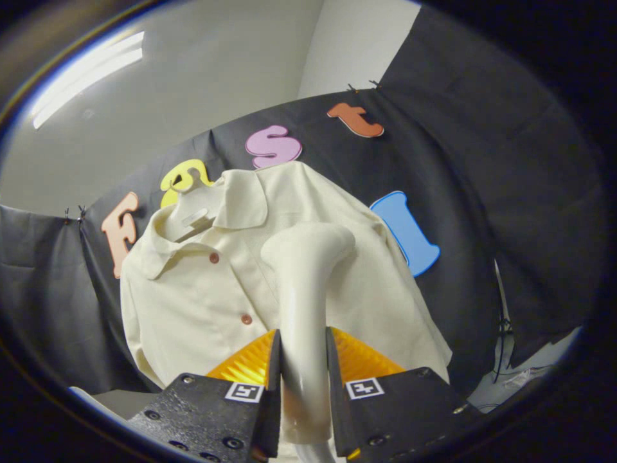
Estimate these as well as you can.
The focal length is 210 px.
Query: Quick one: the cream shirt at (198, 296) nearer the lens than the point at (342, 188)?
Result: Yep
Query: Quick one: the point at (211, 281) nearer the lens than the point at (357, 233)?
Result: Yep
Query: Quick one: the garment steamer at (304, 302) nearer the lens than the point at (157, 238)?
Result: Yep
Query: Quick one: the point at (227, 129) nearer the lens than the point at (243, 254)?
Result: Nope
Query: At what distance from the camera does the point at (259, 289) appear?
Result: Its depth is about 23.9 centimetres.
